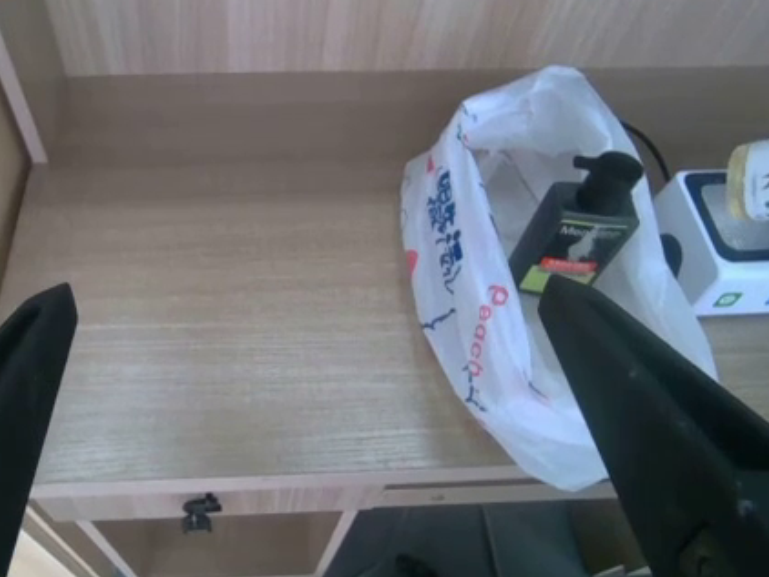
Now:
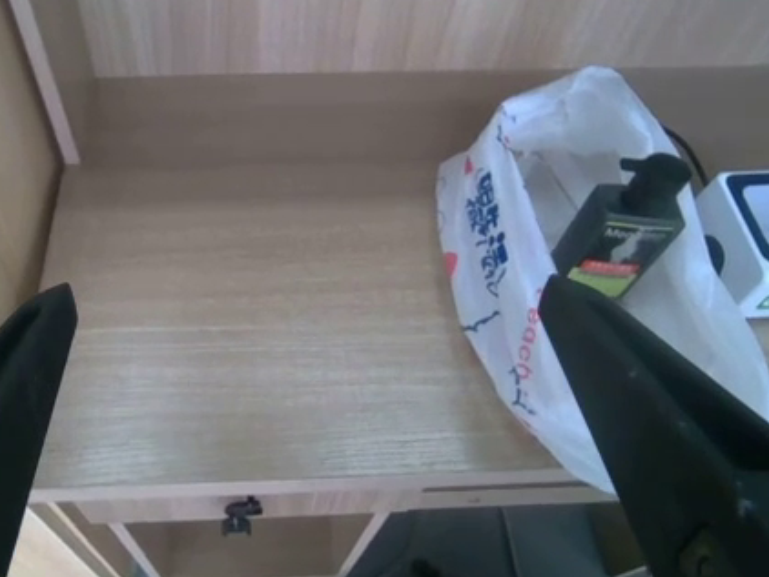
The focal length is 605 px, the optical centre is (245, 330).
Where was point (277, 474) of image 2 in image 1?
[238, 470]
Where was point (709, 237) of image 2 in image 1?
[666, 235]
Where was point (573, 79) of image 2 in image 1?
[534, 78]
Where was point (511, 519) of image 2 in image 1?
[491, 517]
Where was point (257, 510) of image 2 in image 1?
[216, 507]
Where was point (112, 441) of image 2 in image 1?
[68, 438]
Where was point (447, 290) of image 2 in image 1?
[408, 287]
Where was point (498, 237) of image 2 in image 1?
[454, 235]
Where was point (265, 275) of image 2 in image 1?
[227, 273]
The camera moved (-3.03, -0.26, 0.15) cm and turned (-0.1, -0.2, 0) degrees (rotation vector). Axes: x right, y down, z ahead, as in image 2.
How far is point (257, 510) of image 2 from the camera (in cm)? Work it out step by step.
In image 1: (216, 507)
Lens distortion: small
Corrected for the turn = (216, 507) rotated by (0.1, 0.2, 0) degrees = (218, 506)
Parallax in x = 218 - 257 = -39 px
Pixels from centre = 218 - 245 = -27 px
Depth = (focal length · move right - pixels from centre · move ahead) / parallax = (605 · (-3.03) - (-27) · 0.15) / (-39) = (-1833.15 - (-4.05)) / (-39) = -1829.1 / (-39) = 46.9 cm
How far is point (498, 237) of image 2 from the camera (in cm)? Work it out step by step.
In image 1: (454, 235)
Lens distortion: small
Corrected for the turn = (454, 235) rotated by (0.1, 0.2, 0) degrees = (456, 234)
Parallax in x = 456 - 498 = -42 px
Pixels from centre = 456 - 245 = 211 px
Depth = (focal length · move right - pixels from centre · move ahead) / parallax = (605 · (-3.03) - 211 · 0.15) / (-42) = (-1833.15 - 31.65) / (-42) = -1864.8 / (-42) = 44.4 cm
